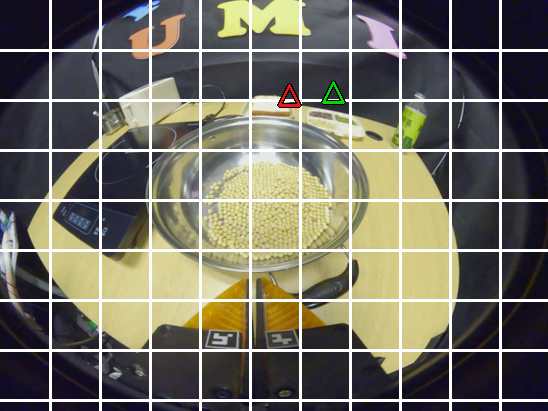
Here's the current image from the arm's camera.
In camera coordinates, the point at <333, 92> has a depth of 0.578 m.
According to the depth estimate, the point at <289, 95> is 0.628 m from the camera.
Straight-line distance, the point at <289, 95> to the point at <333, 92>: 0.185 m.
